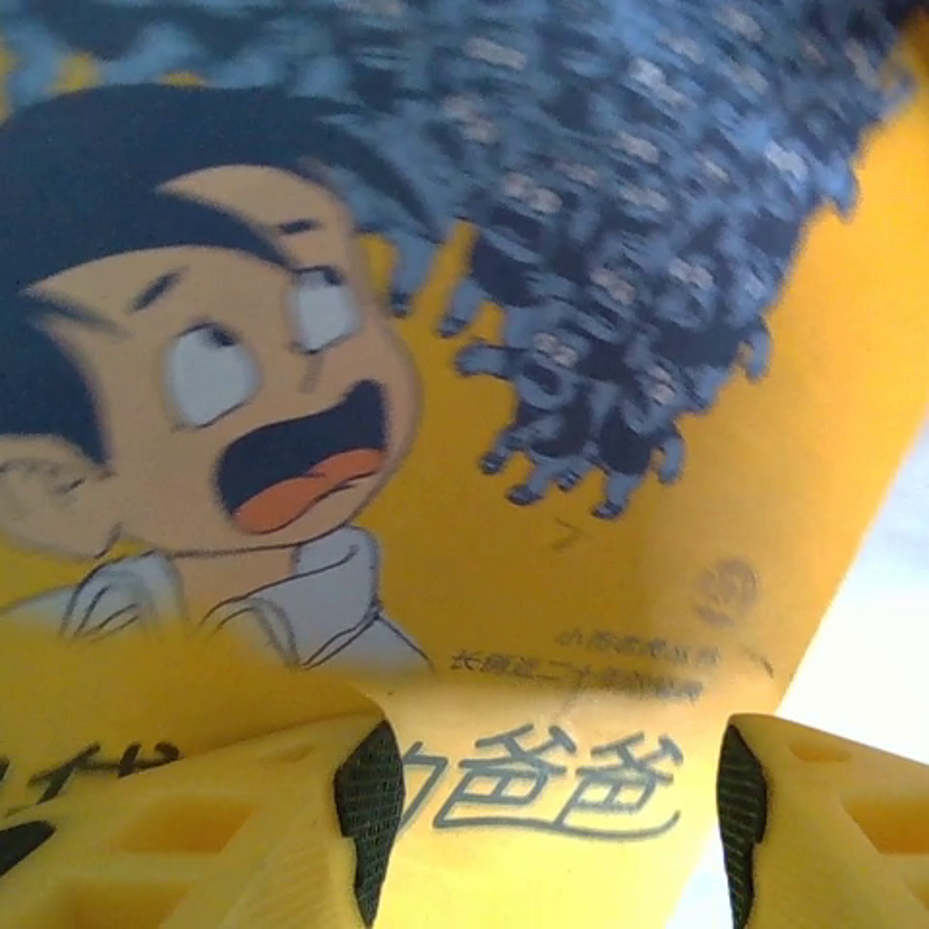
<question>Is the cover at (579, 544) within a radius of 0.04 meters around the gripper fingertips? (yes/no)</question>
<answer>yes</answer>
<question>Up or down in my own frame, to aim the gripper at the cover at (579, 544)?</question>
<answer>up</answer>
